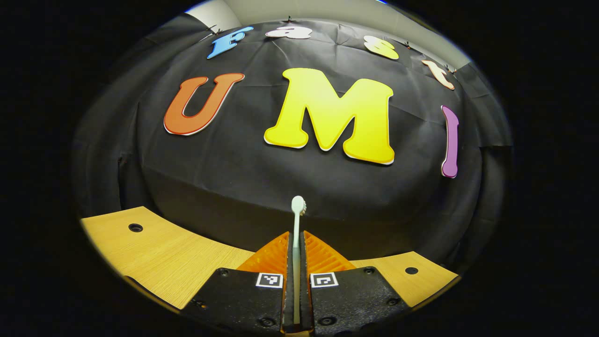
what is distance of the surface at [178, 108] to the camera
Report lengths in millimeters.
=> Close to 333 millimeters.
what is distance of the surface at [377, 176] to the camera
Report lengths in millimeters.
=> Close to 325 millimeters.
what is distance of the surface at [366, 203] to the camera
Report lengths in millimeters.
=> Close to 320 millimeters.
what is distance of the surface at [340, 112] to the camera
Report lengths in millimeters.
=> Close to 332 millimeters.
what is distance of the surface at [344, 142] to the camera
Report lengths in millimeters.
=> Close to 325 millimeters.
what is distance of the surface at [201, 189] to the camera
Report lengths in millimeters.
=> Close to 311 millimeters.
